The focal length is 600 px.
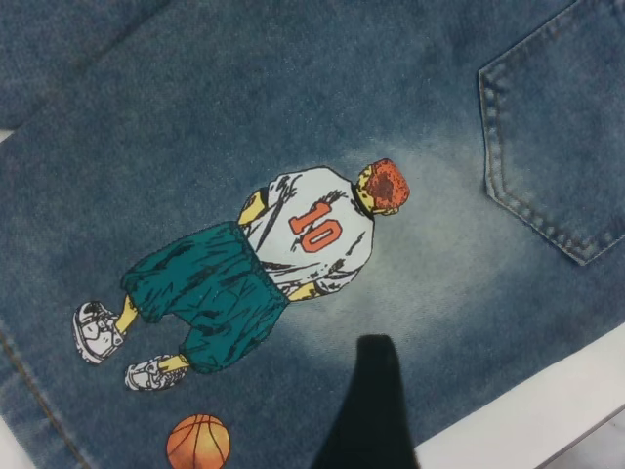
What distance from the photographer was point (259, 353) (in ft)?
0.903

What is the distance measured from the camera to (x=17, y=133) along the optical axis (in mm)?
277

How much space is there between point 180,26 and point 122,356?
155 mm

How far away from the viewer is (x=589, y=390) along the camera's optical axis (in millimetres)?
284

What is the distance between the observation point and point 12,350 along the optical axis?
27.4 centimetres

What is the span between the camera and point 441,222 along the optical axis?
28.3 cm

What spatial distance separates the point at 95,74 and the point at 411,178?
6.12 inches

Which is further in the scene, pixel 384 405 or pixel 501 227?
pixel 501 227

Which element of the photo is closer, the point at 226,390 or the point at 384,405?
the point at 384,405

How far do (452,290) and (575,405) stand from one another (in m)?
0.079

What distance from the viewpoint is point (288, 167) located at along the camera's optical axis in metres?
0.282

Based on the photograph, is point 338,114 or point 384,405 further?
point 338,114

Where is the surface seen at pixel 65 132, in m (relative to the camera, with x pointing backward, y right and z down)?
(-0.279, -0.117, -0.050)

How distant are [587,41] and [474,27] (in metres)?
0.055

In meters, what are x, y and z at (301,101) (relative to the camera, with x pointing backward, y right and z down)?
(-0.287, -0.008, -0.067)

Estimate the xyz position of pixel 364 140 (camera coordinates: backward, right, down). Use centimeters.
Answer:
(-28.5, 2.2, -4.8)

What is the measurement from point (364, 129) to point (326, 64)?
3.6 cm

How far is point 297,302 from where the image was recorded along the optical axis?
27.7 cm

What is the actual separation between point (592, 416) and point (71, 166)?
268 millimetres

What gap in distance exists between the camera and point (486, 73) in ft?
0.923

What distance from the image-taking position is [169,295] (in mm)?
274
